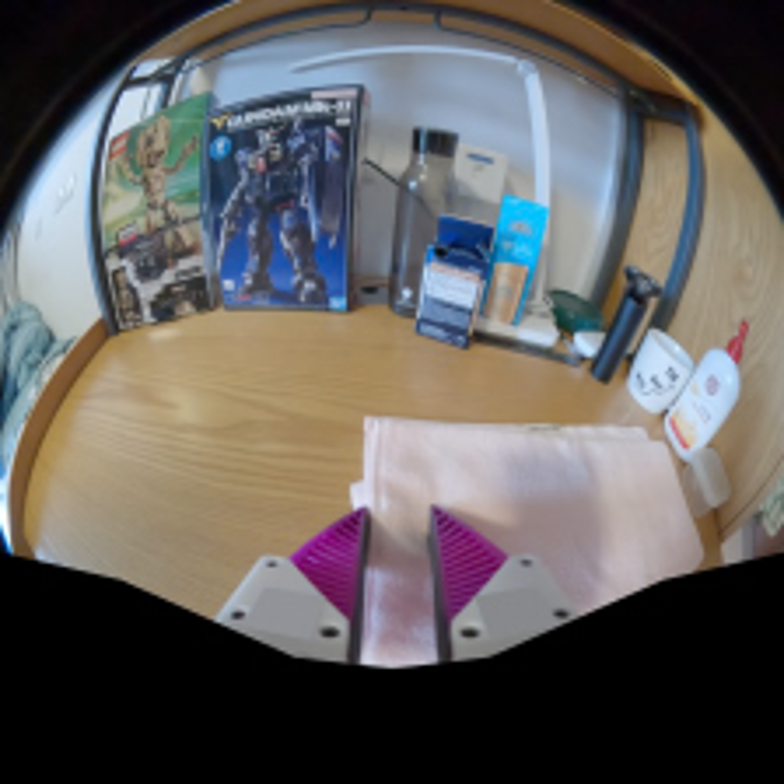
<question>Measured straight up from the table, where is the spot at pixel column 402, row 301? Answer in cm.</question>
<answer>It's 2.4 cm up.</answer>
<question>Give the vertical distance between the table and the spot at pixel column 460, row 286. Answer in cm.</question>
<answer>It's 7.9 cm up.</answer>
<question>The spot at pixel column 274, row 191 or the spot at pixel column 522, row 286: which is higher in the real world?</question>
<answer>It's the spot at pixel column 274, row 191.</answer>
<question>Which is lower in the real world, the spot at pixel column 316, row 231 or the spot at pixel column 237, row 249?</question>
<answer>The spot at pixel column 237, row 249 is lower.</answer>
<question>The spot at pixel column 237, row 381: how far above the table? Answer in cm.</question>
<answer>It's 0.0 cm up.</answer>
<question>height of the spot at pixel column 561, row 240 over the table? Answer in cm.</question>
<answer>Its height is 12.4 cm.</answer>
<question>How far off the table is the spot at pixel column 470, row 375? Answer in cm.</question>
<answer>Its height is 0.0 cm.</answer>
